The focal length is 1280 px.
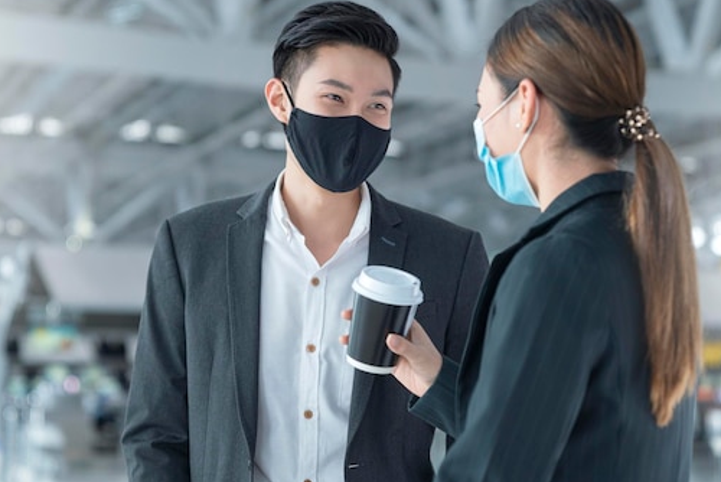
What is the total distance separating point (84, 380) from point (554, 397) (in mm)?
26541

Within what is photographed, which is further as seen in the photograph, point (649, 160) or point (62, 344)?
point (62, 344)

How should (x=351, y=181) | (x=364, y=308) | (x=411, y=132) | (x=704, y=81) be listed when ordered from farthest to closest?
(x=411, y=132), (x=704, y=81), (x=351, y=181), (x=364, y=308)

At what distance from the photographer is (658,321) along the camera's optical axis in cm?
140

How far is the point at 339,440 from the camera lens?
2.07 meters

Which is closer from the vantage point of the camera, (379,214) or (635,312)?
(635,312)

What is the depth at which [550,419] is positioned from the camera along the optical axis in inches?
53.2

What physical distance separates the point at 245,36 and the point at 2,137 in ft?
43.3

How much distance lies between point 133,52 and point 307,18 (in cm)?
897

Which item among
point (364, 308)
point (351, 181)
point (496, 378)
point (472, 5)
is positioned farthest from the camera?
point (472, 5)

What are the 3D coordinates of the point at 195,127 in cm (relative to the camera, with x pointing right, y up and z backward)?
(-301, 206, -2331)

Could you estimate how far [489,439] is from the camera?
4.45 ft

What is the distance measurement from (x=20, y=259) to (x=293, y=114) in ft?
55.8

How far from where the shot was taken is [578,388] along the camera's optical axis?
4.46ft

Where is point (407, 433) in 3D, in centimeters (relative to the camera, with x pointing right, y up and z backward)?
(8, -32, -211)

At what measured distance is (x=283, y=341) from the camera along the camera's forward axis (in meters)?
2.12

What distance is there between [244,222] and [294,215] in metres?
0.10

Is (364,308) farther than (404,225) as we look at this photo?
No

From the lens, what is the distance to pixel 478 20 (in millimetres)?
10633

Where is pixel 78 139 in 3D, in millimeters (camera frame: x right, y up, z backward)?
(-5139, 1854, -23269)

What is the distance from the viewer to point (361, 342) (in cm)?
173

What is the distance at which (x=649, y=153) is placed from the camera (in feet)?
4.88

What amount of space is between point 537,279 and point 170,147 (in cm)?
2372
